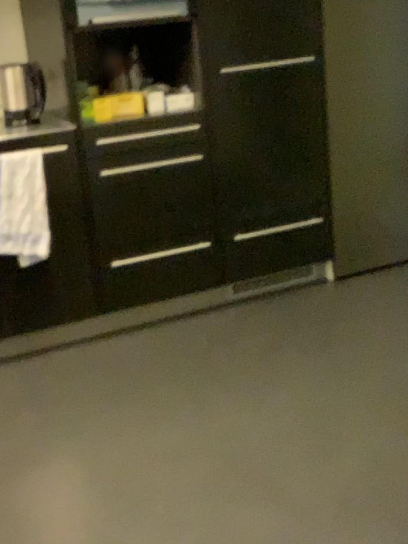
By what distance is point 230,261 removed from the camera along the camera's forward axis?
13.3 ft

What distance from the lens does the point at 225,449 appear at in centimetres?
286

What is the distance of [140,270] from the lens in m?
3.86

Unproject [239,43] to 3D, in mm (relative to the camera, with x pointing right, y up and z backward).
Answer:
(145, 947, -3776)

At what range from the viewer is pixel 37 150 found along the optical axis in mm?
3507

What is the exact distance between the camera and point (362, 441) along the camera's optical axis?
283 cm

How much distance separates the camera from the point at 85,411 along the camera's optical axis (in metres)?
3.18

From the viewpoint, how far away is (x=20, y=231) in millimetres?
3554

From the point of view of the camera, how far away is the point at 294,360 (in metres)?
3.44

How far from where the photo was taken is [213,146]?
3850mm

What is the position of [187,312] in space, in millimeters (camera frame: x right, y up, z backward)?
(-70, -176, -3962)

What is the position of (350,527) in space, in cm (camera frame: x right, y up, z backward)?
(38, -66, -242)

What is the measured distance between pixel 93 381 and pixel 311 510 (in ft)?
3.82
